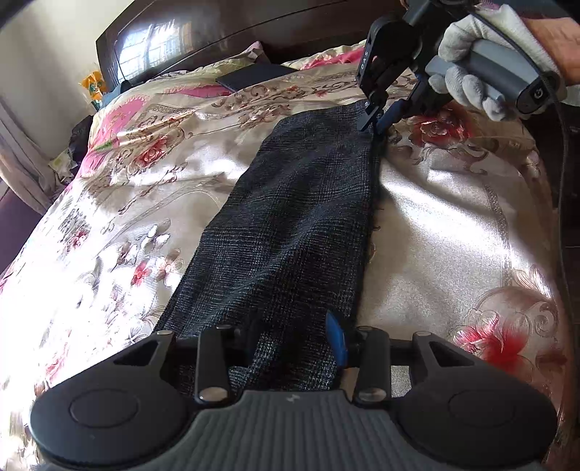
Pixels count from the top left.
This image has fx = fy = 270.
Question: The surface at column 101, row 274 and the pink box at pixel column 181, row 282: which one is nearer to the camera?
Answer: Not in view

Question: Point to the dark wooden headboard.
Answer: column 217, row 32

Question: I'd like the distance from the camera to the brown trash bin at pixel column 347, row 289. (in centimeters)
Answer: Not in this picture

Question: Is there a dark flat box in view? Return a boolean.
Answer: True

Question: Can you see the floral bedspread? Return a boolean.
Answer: True

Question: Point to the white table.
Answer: White table not found

